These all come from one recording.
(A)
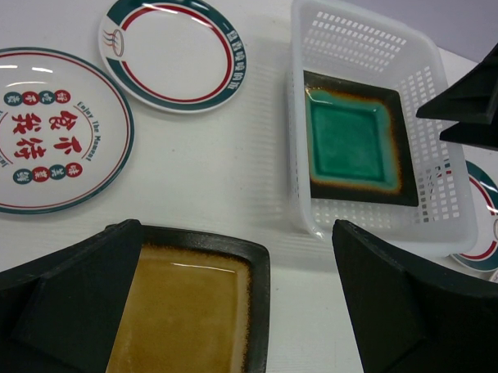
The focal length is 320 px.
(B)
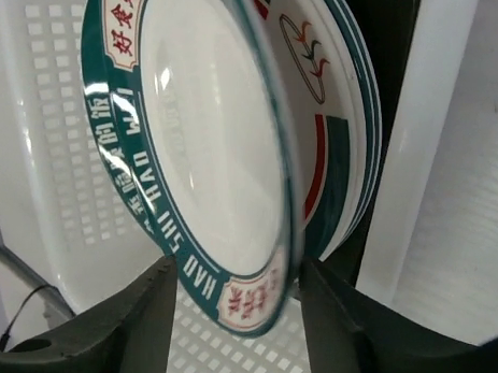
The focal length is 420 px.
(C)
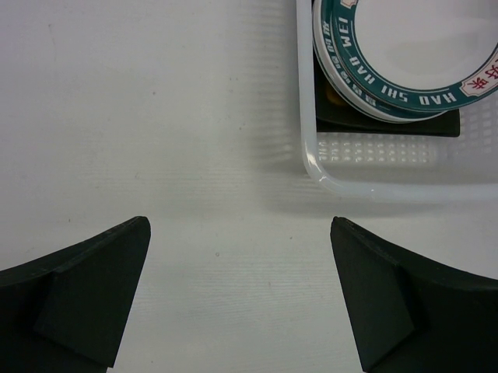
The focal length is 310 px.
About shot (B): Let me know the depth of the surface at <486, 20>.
The surface at <486, 20> lies at roughly 191 mm from the camera.
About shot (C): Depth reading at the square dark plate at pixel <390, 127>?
The range from the camera to the square dark plate at pixel <390, 127> is 336 mm.
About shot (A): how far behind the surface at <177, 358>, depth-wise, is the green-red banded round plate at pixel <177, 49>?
The extra depth of the green-red banded round plate at pixel <177, 49> over the surface at <177, 358> is 118 mm.
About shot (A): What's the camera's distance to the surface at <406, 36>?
The depth at the surface at <406, 36> is 497 mm.
